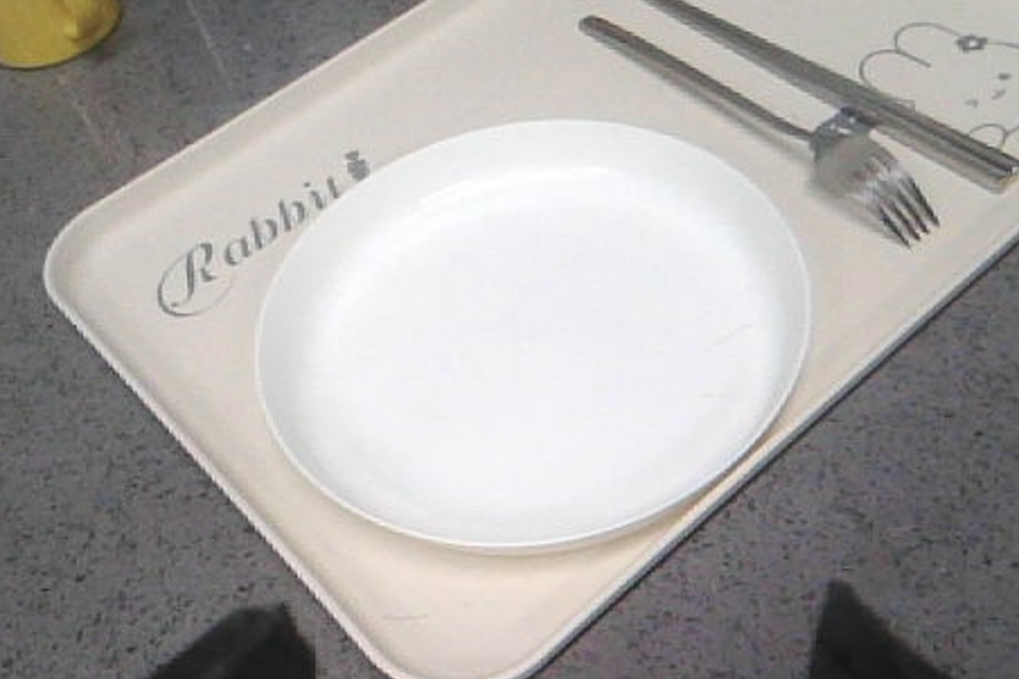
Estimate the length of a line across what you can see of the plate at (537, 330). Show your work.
Actual size ≈ 18.2 cm
Edges: (258, 336), (808, 336)
Size in pixels = 808 - 258 = 550 px
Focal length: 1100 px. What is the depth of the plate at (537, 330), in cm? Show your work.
Distance = focal length · actual size / size in pixels = 1100 · 18.2 / 550 = 36.4 cm
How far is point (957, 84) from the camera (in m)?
0.43
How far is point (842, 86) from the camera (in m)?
0.44
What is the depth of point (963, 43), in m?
0.44
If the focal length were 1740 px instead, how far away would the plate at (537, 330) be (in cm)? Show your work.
Distance = focal length · actual size / size in pixels = 1740 · 18.2 / 550 = 57.6 cm
